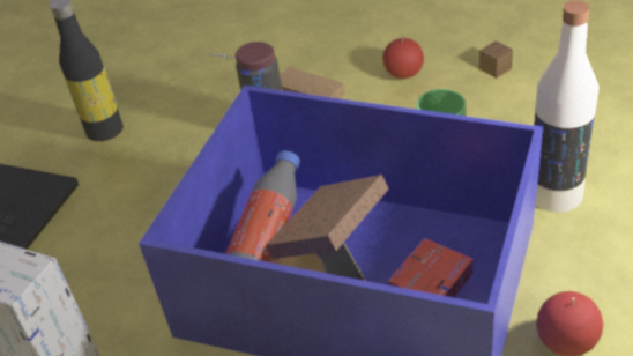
I'd like the distance from the camera to the box seen at (433, 271).

108.9 centimeters.

Estimate depth: the bottle seen at (566, 116).

107.4 centimeters.

Which one is farther, camera-wise: point (201, 217) or point (83, 155)?

Point (83, 155).

Find the distance between point (241, 329) and the camera.

103.5 centimeters.

Estimate, in the real 3D scene, the distance from the bottle seen at (566, 116) to the box seen at (433, 271).

25.5 centimeters.

Please tell me the depth of point (236, 213) as seen from the camera.

120.7 centimeters.

Camera-to-point (303, 247) range?

102.1 centimeters.

How far back from the lens is point (66, 228)?

126.7 centimeters.

